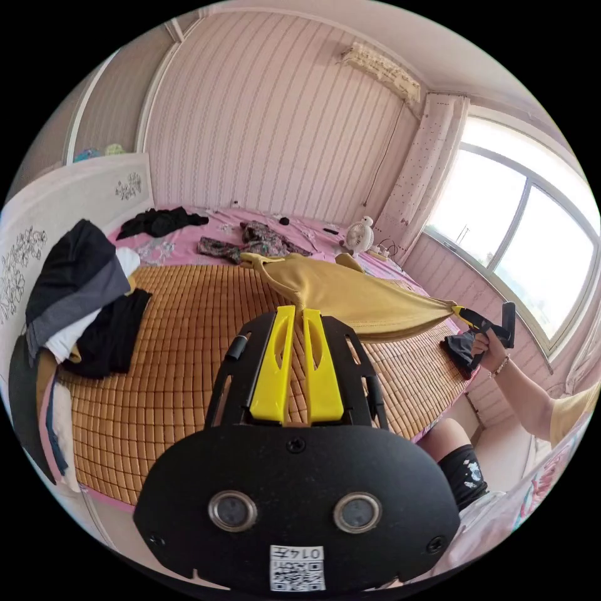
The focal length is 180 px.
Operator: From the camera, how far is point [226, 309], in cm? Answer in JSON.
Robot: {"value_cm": 56.9}
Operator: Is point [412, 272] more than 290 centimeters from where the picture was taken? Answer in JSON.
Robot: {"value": false}
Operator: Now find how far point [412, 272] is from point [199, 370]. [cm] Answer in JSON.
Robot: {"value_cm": 220.2}
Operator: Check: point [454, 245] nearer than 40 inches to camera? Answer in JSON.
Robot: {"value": false}
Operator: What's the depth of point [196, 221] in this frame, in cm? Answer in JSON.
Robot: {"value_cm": 106.6}
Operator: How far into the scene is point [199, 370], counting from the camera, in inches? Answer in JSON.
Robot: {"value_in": 15.3}
